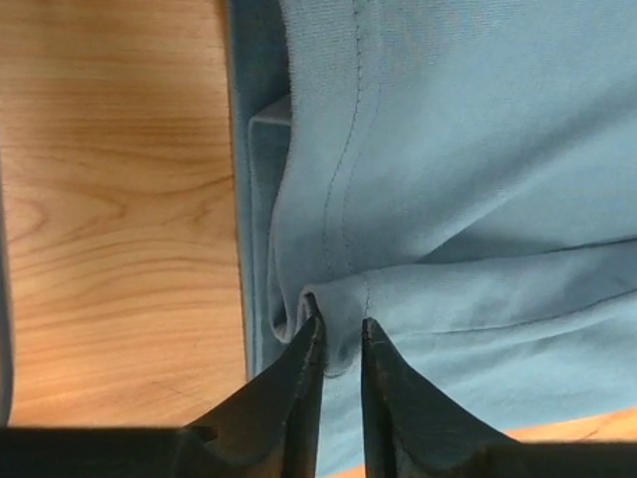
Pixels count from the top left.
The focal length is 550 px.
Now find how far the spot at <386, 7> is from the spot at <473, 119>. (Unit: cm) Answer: about 4.7 centimetres
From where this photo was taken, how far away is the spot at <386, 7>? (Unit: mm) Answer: about 131 millimetres
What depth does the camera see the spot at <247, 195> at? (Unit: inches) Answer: about 6.1 inches
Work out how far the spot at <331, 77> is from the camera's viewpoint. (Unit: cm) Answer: about 13.3 centimetres
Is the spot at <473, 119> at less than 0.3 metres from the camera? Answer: yes
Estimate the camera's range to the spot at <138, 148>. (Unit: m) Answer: about 0.138 metres
